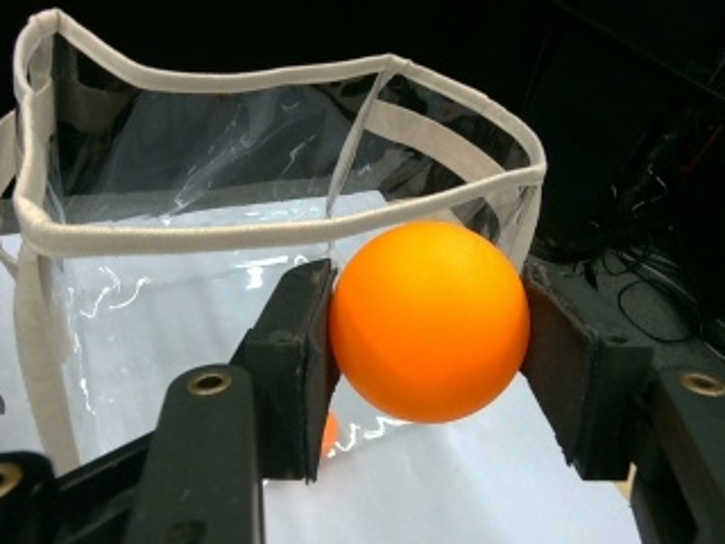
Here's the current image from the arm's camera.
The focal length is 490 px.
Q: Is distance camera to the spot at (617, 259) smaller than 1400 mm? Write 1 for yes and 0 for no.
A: 0
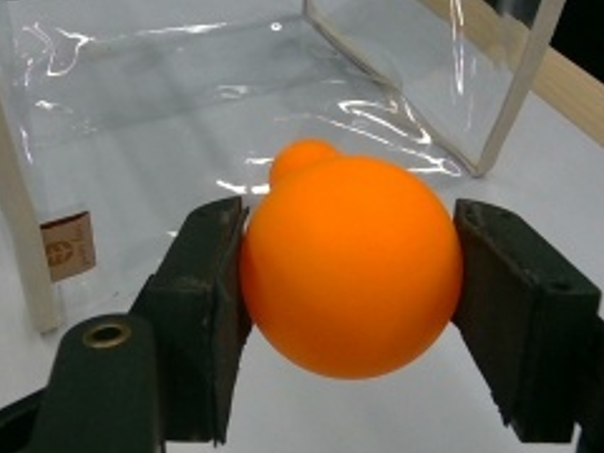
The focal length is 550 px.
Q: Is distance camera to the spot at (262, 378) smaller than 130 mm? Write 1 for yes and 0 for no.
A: 0
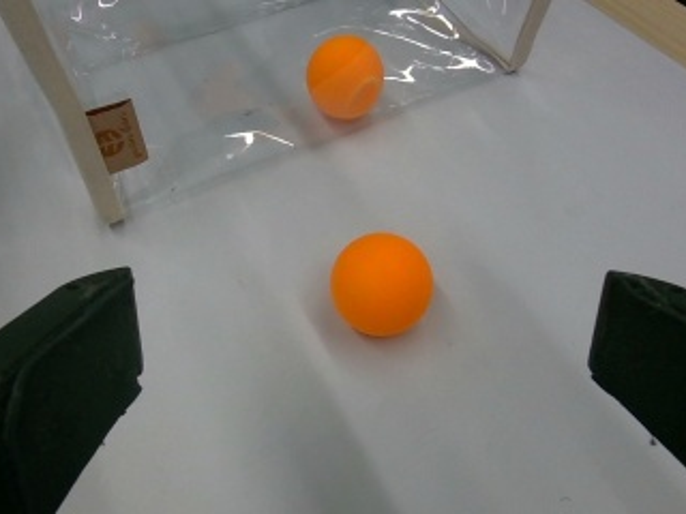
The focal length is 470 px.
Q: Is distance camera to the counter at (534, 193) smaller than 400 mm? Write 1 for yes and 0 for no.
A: 1
